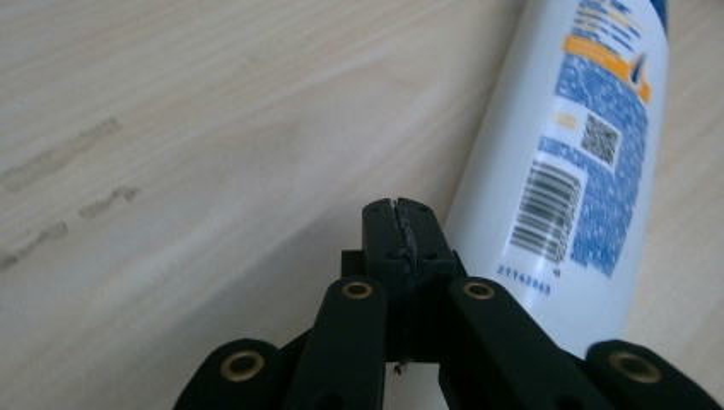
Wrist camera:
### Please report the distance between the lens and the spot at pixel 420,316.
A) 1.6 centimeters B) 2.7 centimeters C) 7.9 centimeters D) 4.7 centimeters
C

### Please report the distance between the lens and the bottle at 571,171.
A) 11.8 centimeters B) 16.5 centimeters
A

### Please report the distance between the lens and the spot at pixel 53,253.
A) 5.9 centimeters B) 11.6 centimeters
B

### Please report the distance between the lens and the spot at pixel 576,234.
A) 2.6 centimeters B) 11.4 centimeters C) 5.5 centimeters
B

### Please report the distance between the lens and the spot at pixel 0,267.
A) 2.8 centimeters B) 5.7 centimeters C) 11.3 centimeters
C

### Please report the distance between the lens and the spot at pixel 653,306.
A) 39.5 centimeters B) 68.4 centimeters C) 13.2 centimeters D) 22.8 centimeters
C

